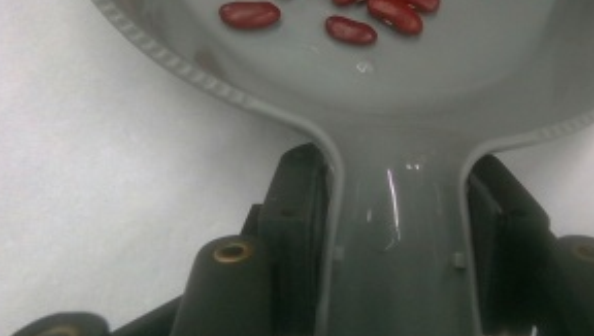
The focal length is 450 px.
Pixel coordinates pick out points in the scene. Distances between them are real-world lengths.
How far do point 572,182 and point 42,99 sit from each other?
148 millimetres

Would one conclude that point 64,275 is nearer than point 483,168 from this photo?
No

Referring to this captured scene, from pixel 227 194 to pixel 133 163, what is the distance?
0.081 ft

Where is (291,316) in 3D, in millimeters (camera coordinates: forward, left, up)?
(71, 1, -23)

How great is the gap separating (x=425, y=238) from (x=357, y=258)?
0.011 meters

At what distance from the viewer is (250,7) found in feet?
0.355

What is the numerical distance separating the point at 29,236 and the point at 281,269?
7.1 centimetres

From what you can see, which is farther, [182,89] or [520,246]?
[182,89]

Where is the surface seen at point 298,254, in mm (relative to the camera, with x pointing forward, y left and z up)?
(70, 0, -13)

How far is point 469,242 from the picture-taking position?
0.230ft

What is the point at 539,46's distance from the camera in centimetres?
12.1

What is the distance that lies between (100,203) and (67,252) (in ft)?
0.043

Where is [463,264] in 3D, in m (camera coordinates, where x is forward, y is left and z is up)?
(0.068, -0.026, -0.015)

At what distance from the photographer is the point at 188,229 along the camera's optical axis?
0.113 metres

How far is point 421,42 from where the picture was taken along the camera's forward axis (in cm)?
11.9

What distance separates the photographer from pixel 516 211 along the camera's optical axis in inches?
2.71

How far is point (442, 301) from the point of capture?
67 millimetres

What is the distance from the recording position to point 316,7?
0.118 m

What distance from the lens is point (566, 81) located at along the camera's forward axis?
0.100 m

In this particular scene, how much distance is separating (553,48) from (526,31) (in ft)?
0.037

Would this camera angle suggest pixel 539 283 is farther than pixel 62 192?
No
